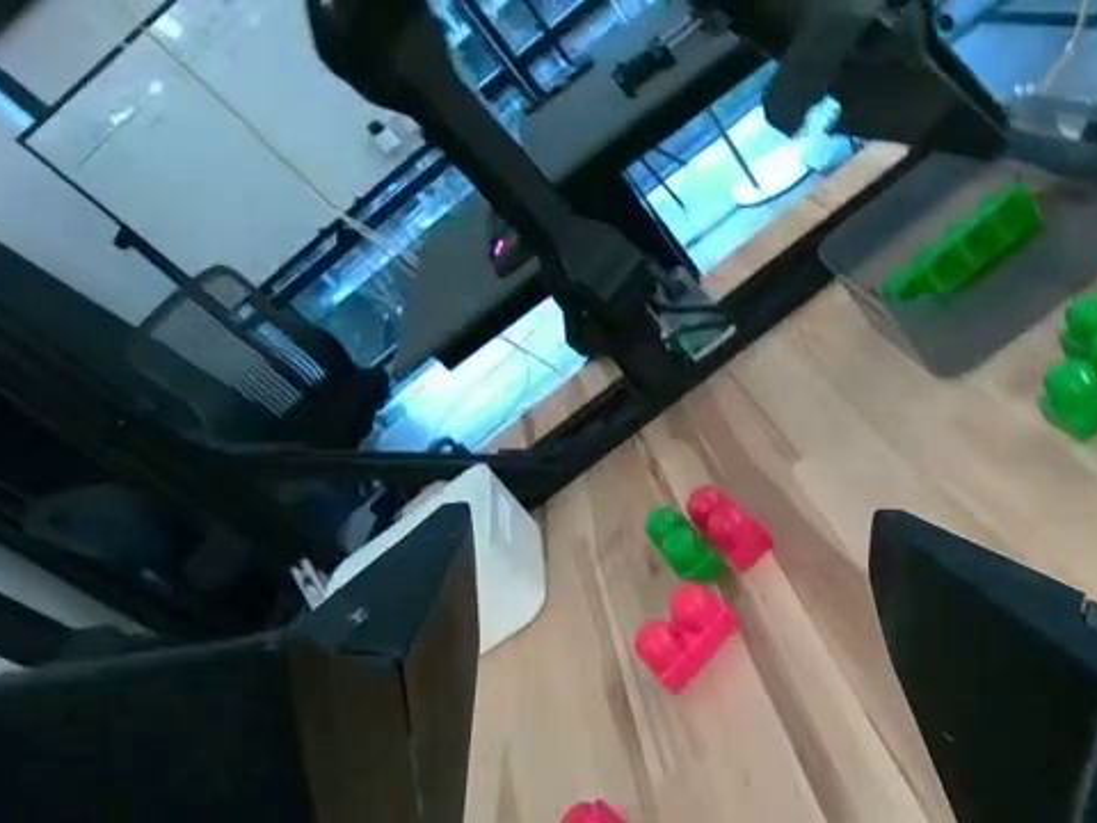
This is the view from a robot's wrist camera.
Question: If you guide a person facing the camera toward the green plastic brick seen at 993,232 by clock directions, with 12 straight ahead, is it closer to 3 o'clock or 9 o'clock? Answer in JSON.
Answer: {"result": "9 o'clock"}

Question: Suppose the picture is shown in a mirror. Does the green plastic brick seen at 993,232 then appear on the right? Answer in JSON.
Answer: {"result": "no"}

